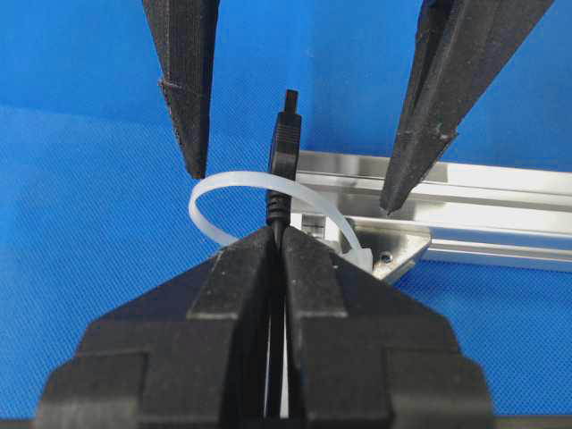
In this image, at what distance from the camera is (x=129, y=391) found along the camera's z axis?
0.065 meters

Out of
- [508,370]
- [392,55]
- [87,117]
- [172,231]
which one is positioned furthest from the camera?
[392,55]

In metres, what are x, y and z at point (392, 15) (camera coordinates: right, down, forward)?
(0.060, -0.112, 0.314)

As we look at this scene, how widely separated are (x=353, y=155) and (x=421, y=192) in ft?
0.098

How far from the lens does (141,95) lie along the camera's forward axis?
0.277 meters

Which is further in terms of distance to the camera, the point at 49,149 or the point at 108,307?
the point at 49,149

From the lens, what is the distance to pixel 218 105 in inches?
10.84

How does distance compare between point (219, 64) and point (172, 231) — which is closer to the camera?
point (172, 231)

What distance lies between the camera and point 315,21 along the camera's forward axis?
308 millimetres

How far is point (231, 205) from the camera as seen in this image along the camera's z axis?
24.7 centimetres

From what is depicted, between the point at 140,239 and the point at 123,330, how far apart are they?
0.541ft

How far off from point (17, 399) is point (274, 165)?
0.123 m

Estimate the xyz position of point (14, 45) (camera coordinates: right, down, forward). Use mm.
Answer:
(-134, -89, 290)

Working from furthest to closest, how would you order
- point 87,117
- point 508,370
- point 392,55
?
point 392,55 > point 87,117 > point 508,370

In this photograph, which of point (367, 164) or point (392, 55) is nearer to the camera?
point (367, 164)

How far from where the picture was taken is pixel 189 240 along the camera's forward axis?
23.8 cm

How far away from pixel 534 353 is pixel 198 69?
170mm

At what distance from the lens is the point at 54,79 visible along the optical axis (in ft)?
0.916

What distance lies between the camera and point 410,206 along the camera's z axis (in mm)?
218

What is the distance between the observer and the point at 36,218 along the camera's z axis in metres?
0.240

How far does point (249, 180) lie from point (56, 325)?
0.103 meters

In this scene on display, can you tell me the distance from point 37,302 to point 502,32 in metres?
0.187

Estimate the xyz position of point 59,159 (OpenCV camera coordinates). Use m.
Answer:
(-0.098, -0.028, 0.255)
